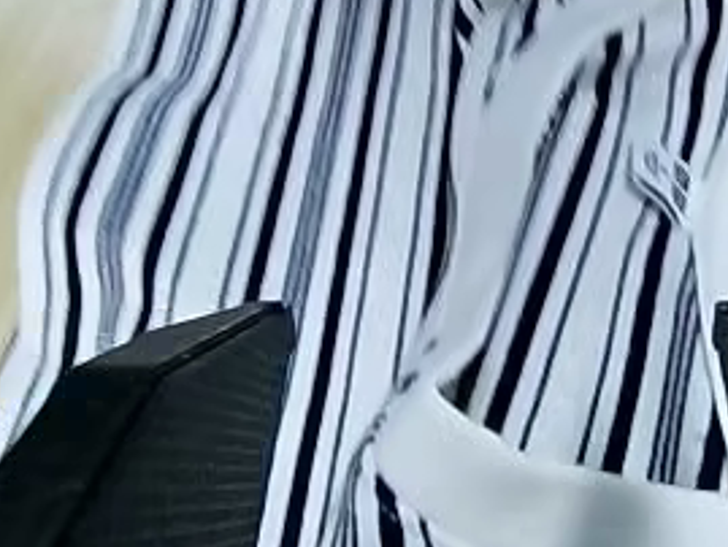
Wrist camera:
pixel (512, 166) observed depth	16.2 cm.
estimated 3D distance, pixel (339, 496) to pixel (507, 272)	5.1 cm.
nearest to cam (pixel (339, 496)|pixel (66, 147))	Pixel (339, 496).
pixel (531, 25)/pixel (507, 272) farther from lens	Pixel (531, 25).
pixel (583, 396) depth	13.7 cm.
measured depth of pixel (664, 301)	13.9 cm.
